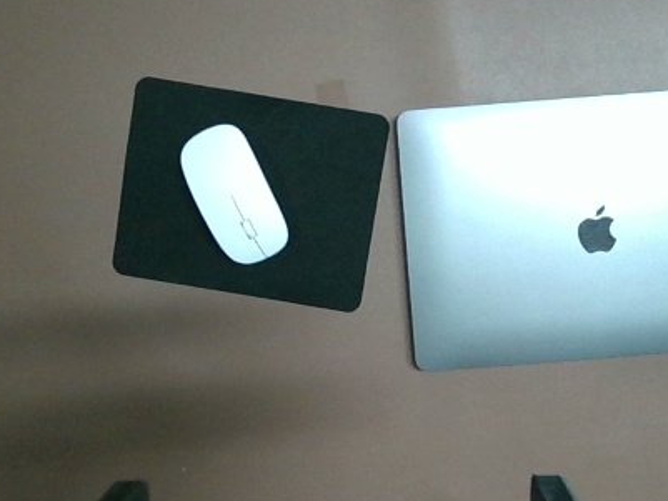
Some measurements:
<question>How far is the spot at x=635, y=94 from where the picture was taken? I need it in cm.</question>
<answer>49.3 centimetres</answer>
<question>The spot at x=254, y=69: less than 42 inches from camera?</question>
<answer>yes</answer>
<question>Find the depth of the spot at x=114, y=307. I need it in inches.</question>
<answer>21.6 inches</answer>
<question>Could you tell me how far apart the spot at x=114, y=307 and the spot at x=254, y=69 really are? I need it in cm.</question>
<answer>22.7 centimetres</answer>
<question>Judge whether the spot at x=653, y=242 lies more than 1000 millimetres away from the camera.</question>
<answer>no</answer>
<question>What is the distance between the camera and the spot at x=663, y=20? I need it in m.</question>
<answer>0.488 metres</answer>
